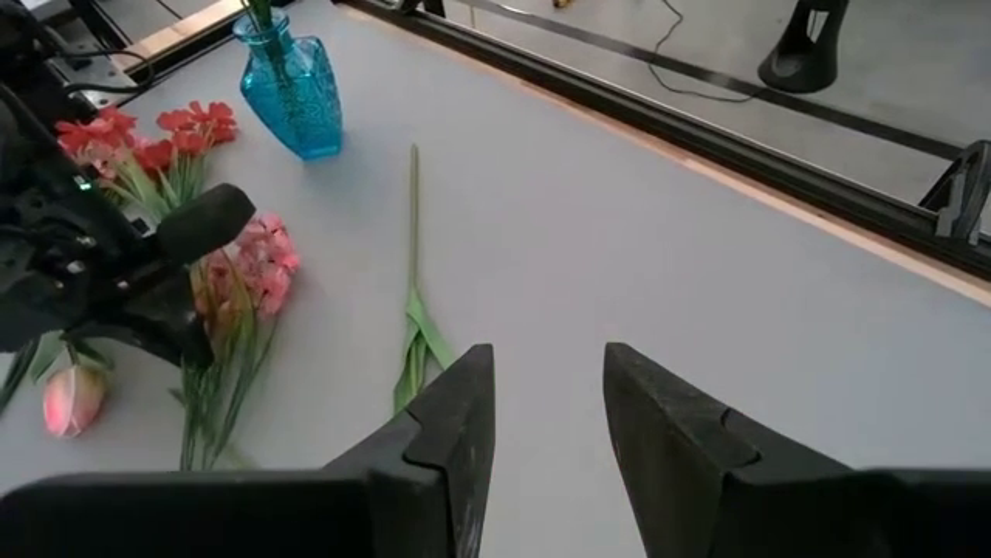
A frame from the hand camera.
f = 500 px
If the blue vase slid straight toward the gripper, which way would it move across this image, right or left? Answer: right
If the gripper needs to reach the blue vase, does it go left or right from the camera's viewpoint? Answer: left
